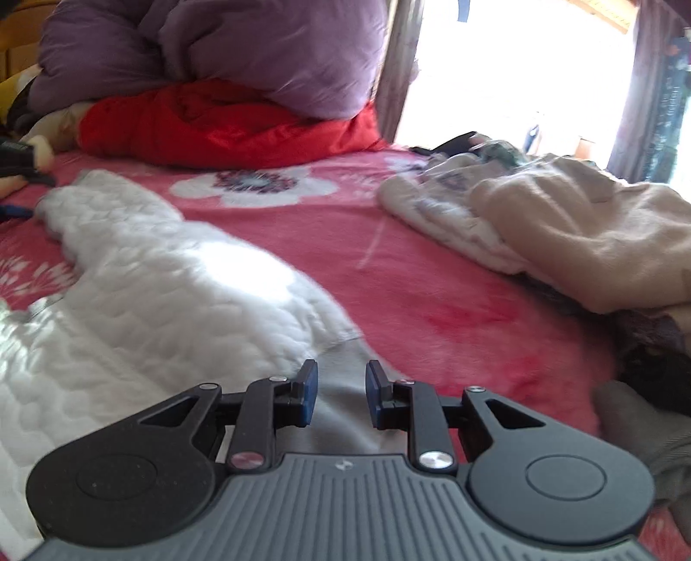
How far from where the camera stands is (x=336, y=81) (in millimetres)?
492

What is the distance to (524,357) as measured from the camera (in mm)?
234

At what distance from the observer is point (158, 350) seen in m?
0.154

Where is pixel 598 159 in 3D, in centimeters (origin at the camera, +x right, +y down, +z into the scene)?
(173.2, -89.0, 149.9)

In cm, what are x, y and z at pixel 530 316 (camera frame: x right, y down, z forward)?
(19.3, 2.6, 28.7)

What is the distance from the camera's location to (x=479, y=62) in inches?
90.01

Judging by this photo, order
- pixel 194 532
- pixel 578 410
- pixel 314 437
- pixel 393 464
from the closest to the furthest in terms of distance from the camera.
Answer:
1. pixel 194 532
2. pixel 393 464
3. pixel 314 437
4. pixel 578 410

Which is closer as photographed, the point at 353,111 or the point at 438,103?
the point at 353,111

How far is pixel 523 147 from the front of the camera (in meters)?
2.665

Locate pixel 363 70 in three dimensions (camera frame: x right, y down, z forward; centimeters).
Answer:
(4.4, -44.6, 53.3)

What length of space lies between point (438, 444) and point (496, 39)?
346.2cm

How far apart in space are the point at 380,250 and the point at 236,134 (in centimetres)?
32.0

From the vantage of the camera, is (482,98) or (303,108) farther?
(482,98)

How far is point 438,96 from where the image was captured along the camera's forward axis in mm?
2615

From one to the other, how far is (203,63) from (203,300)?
0.485 m

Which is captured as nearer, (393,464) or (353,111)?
(393,464)

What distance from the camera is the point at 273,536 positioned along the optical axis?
3.8 centimetres

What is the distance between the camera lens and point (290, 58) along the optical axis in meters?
0.401

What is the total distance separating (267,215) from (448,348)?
240 mm

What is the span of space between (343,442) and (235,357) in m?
0.066

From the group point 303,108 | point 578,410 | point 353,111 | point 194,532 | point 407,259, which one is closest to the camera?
point 194,532

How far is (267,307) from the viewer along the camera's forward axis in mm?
157

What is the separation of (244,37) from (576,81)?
11.070 ft
